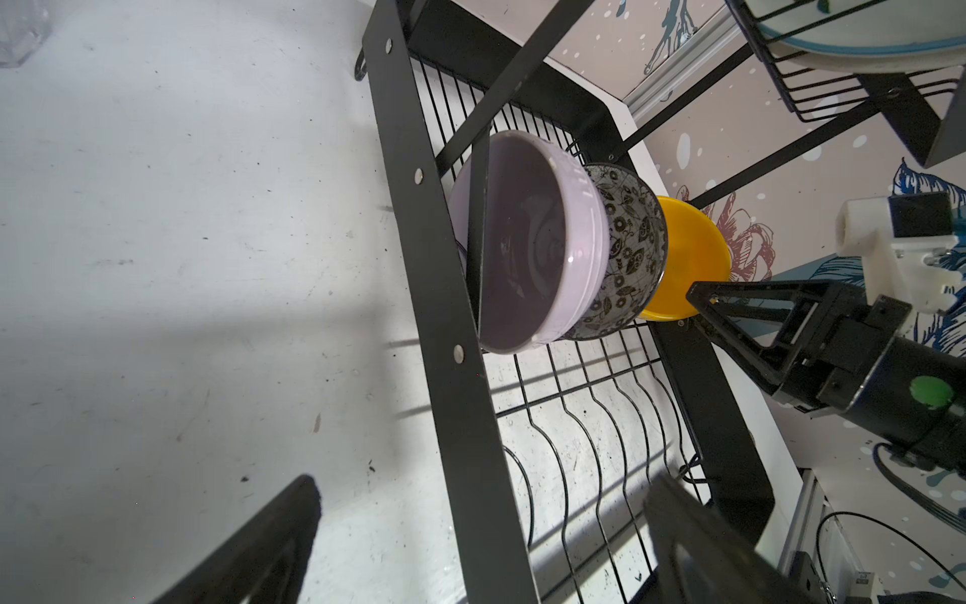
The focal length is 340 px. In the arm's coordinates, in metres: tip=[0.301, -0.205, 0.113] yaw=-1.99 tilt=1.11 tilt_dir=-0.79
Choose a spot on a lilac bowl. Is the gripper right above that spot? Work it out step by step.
Lilac bowl: at (561, 280)
Where the gripper would land: (355, 498)
Offset right in the image ≈ 0.042 m
Offset up in the image ≈ 0.077 m
Image right, in the arm's axes = (cos(yaw), sin(yaw)) = (cos(-1.99), sin(-1.99)) = (-0.407, -0.913)
Image up, in the arm's axes = (-sin(yaw), cos(yaw)) = (0.913, -0.407)
Move = offset right × image right + offset up × image up = 0.042 × (-0.407, -0.913) + 0.077 × (0.913, -0.407) = (0.053, -0.070) m
Target = tip + move = (0.301, -0.205) + (0.053, -0.070) = (0.354, -0.275) m
Length of the move = √(0.053² + (-0.070)²) = 0.088 m
Lined up (within 0.02 m)? 0.088 ≥ 0.02, so no
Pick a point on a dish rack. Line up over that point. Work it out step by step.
Dish rack: at (565, 422)
Where the gripper would land: (355, 498)
Offset right in the image ≈ 0.150 m
Offset up in the image ≈ 0.047 m
Image right, in the arm's axes = (cos(yaw), sin(yaw)) = (cos(-1.99), sin(-1.99)) = (-0.407, -0.913)
Image up, in the arm's axes = (-sin(yaw), cos(yaw)) = (0.913, -0.407)
Move = offset right × image right + offset up × image up = 0.150 × (-0.407, -0.913) + 0.047 × (0.913, -0.407) = (-0.018, -0.156) m
Target = tip + move = (0.301, -0.205) + (-0.018, -0.156) = (0.283, -0.361) m
Length of the move = √((-0.018)² + (-0.156)²) = 0.157 m
Lined up before the move (within 0.02 m)? 0.157 ≥ 0.02, so no
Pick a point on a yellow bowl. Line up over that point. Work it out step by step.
Yellow bowl: at (699, 256)
Where the gripper would land: (355, 498)
Offset right in the image ≈ 0.213 m
Offset up in the image ≈ 0.157 m
Image right, in the arm's axes = (cos(yaw), sin(yaw)) = (cos(-1.99), sin(-1.99)) = (-0.407, -0.913)
Image up, in the arm's axes = (-sin(yaw), cos(yaw)) = (0.913, -0.407)
Move = offset right × image right + offset up × image up = 0.213 × (-0.407, -0.913) + 0.157 × (0.913, -0.407) = (0.057, -0.258) m
Target = tip + move = (0.301, -0.205) + (0.057, -0.258) = (0.358, -0.463) m
Length of the move = √(0.057² + (-0.258)²) = 0.264 m
Lined up before the move (within 0.02 m)? 0.264 ≥ 0.02, so no
